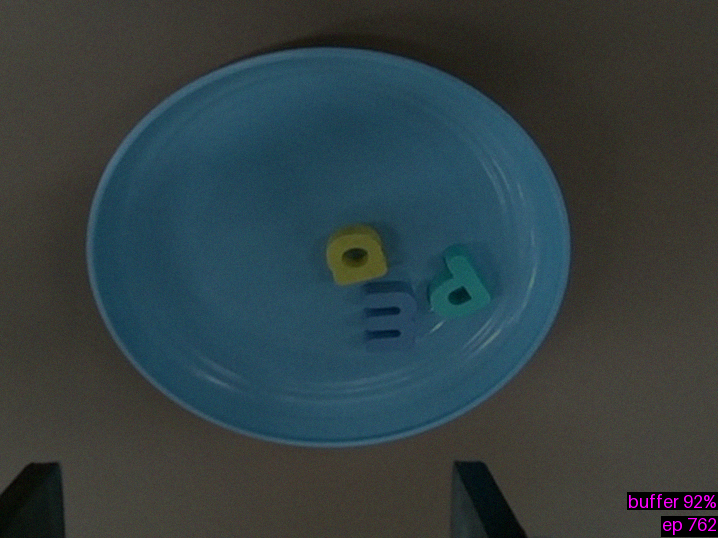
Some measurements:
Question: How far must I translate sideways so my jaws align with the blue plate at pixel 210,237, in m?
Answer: My estimate is 0.030 m left.

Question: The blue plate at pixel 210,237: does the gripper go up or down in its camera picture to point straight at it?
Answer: Up from the camera's view.

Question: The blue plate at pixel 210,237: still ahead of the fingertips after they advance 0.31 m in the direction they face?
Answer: no

